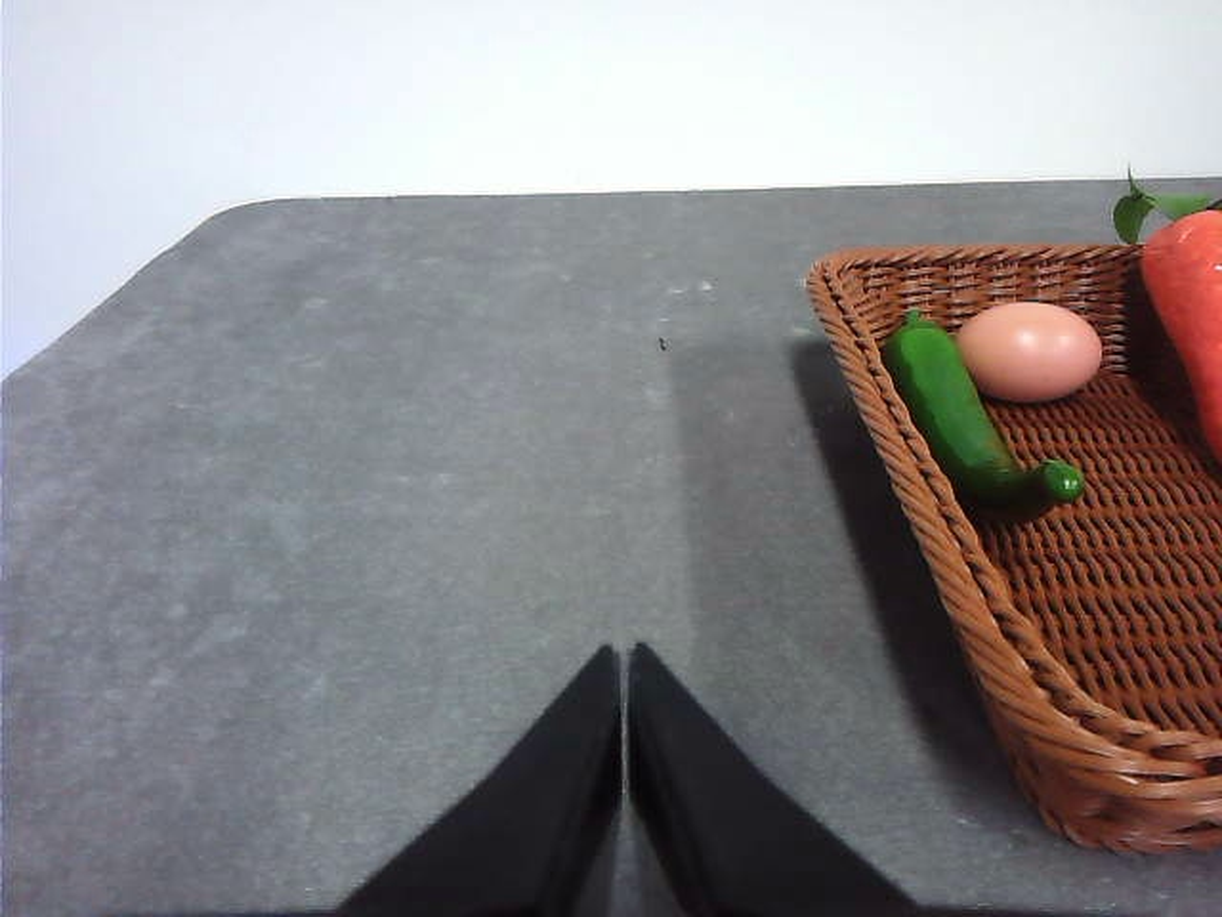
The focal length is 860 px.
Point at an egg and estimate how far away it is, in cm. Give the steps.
Pixel: (1028, 352)
Opposite edges: (1029, 302), (1029, 402)
Span in the image = 402 − 302 = 100 px
Real span ≈ 4.2 cm
Depth = focal length × real span / span in the image = 860 × 4.2 / 100 = 36.1 cm
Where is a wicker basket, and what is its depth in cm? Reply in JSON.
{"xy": [1083, 610], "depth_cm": 27.8}
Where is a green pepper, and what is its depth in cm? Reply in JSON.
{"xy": [923, 358], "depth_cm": 35.4}
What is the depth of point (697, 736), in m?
0.09
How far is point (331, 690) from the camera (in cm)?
27.2
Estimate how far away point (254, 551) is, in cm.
32.8
